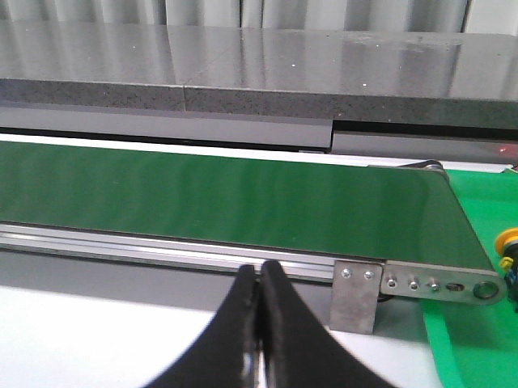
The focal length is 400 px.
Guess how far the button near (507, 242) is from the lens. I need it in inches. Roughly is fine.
Approximately 15 in
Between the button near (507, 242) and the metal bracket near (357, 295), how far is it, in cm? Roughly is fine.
Approximately 18 cm
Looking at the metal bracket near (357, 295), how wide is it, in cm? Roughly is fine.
Approximately 3 cm
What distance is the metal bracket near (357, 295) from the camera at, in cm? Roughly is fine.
Approximately 30 cm
